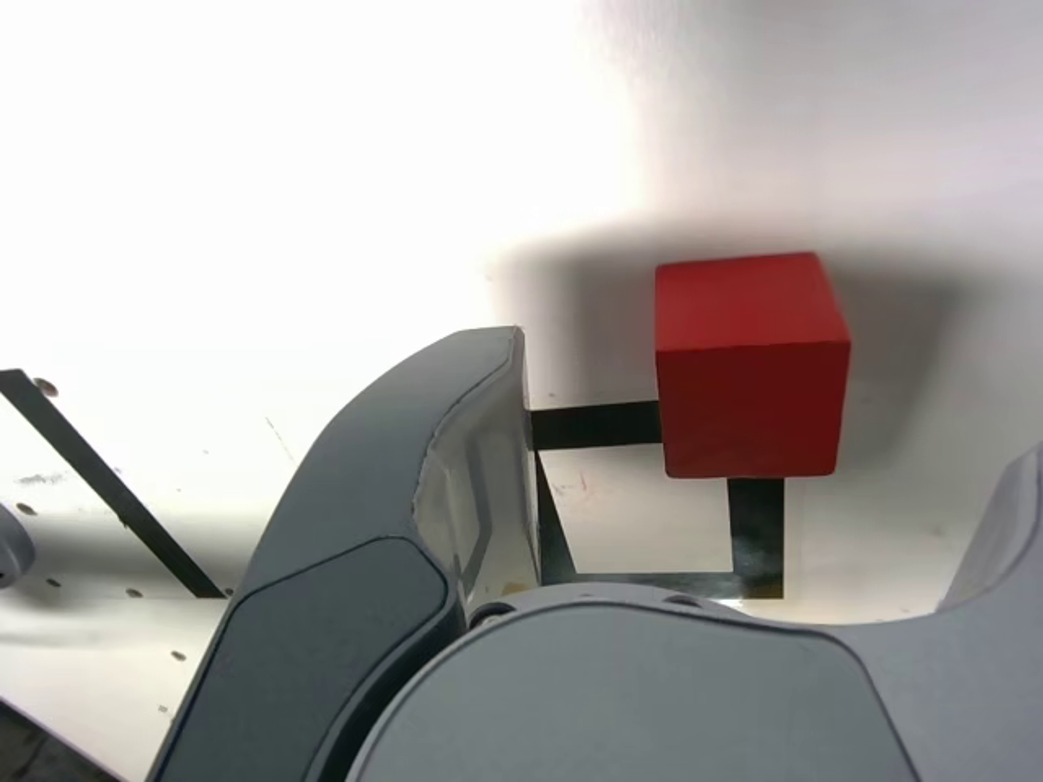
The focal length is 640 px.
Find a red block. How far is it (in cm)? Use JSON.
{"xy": [752, 333], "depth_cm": 13.1}
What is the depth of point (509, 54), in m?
0.14
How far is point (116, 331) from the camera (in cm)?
21.9
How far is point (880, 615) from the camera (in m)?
0.24
